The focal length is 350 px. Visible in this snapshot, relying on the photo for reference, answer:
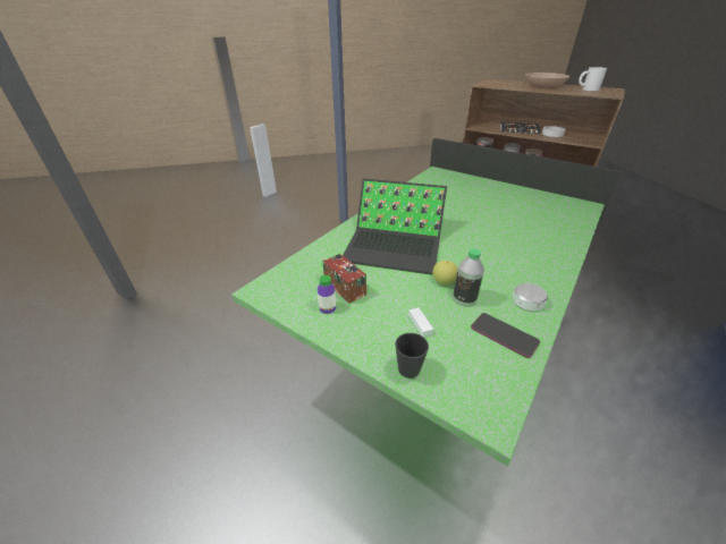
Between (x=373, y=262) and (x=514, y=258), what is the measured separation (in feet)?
1.507

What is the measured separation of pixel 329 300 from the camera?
0.901 meters

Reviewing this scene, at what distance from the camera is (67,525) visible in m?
1.066

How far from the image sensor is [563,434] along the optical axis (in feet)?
4.206

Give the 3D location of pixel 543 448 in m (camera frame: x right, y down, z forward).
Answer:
(0.648, 0.632, 1.243)

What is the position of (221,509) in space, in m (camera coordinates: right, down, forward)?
(-0.447, 0.751, 1.097)

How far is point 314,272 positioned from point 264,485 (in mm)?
733

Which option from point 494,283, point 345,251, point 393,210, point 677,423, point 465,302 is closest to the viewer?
point 465,302

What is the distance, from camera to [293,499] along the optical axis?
1118 millimetres

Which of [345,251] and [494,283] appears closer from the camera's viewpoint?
[494,283]

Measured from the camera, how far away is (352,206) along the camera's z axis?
110.52 inches

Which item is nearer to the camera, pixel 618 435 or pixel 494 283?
pixel 494 283

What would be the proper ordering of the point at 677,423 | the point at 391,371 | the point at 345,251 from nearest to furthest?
the point at 391,371, the point at 345,251, the point at 677,423

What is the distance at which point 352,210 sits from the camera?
275.9 centimetres

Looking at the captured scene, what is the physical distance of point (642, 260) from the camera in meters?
2.176

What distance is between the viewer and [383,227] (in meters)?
1.245

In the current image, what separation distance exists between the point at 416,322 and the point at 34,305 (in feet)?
7.096

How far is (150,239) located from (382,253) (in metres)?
2.017

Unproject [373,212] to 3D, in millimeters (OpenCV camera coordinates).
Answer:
(39, -215, 1250)

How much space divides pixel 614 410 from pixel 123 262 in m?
2.711

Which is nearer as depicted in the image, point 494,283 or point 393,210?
point 494,283

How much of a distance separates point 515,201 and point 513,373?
3.057 feet

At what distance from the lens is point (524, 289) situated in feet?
3.111
